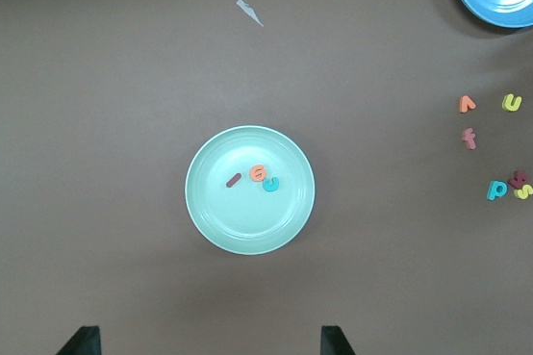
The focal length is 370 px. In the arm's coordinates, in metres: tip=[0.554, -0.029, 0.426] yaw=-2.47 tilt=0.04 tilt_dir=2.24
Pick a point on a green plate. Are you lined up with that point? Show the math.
Green plate: at (224, 218)
Going straight down, the gripper lands at: (229, 198)
Offset right in the picture ≈ -0.009 m
Offset up in the picture ≈ -0.032 m
Picture right, in the arm's axes = (cos(yaw), sin(yaw)) = (cos(-2.47), sin(-2.47)) = (-0.783, -0.622)
Picture up, in the arm's axes = (-sin(yaw), cos(yaw)) = (0.622, -0.783)
Move = offset right × picture right + offset up × picture up = -0.009 × (-0.783, -0.622) + (-0.032) × (0.622, -0.783) = (-0.013, 0.031) m
Target = tip + move = (0.554, -0.029) + (-0.013, 0.031) = (0.541, 0.002) m
Distance to move = √((-0.013)² + 0.031²) = 0.034 m
Lined up (within 0.02 m)? 0.034 ≥ 0.02, so no
